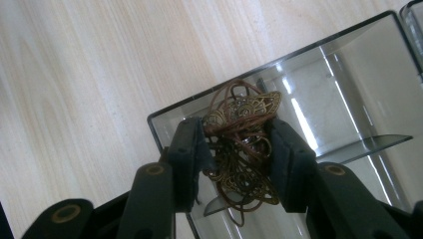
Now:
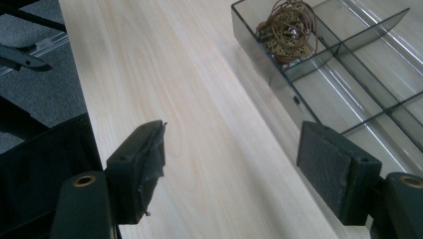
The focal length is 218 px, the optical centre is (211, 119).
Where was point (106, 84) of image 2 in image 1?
[11, 149]
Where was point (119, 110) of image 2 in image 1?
[31, 188]
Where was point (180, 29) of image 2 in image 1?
[102, 77]
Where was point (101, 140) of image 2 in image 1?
[14, 224]
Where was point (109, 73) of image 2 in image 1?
[13, 133]
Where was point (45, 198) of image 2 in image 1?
out of view
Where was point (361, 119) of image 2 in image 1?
out of view
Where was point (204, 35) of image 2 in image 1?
[134, 94]
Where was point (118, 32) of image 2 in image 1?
[16, 65]
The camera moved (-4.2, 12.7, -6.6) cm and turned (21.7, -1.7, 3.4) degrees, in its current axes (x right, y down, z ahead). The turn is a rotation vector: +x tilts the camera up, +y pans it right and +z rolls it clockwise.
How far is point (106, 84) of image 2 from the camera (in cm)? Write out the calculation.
Same point in image 1: (11, 149)
Lens distortion: small
Corrected for the turn = (11, 149) rotated by (-21.7, 1.7, -3.4) degrees = (-1, 254)
Shift in y = 254 - 84 = 170 px
Pixels from centre = 254 - 119 = 135 px
Depth = (focal length * move down - pixels from centre * move ahead) / shift = (218 * 12.7 - 135 * (-6.6)) / 170 = (2768.6 - (-891)) / 170 = 3659.6 / 170 = 21.5 cm
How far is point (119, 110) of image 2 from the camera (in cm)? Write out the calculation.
Same point in image 1: (31, 188)
Lens distortion: small
Corrected for the turn = (31, 188) rotated by (-21.7, 1.7, -3.4) degrees = (9, 308)
Shift in y = 308 - 110 = 198 px
Pixels from centre = 308 - 119 = 189 px
Depth = (focal length * move down - pixels from centre * move ahead) / shift = (218 * 12.7 - 189 * (-6.6)) / 198 = (2768.6 - (-1247.4)) / 198 = 4016 / 198 = 20.3 cm
